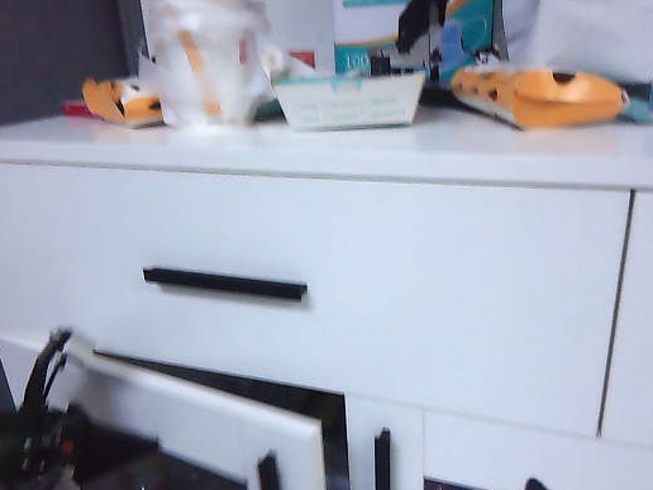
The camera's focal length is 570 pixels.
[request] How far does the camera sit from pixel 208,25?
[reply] About 48.5 cm.
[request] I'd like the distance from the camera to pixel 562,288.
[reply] About 38.1 cm.
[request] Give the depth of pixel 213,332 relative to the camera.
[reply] About 51.5 cm.
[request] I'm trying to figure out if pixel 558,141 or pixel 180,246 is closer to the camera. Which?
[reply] Pixel 558,141.
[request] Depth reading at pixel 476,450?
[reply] About 45.2 cm.
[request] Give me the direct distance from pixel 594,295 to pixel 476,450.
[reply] About 16.2 cm.
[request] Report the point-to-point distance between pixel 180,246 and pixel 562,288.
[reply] About 30.6 cm.
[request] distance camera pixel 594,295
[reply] About 37.4 cm.
